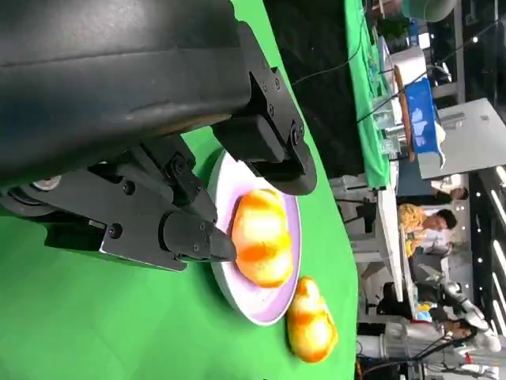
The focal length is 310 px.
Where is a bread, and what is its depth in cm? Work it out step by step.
Position in the image: (261, 235)
Edges: (253, 191), (269, 288)
Size in pixels = √((269 - 253)² + (288 - 191)²) = 98 px
Physical size ≈ 9.6 cm
Depth = focal length × physical size / size in pixels = 310 × 9.6 / 98 = 30.4 cm
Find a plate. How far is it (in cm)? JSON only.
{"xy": [262, 305], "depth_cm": 31.7}
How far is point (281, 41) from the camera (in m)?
0.871
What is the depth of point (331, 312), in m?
0.558
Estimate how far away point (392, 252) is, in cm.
124.9
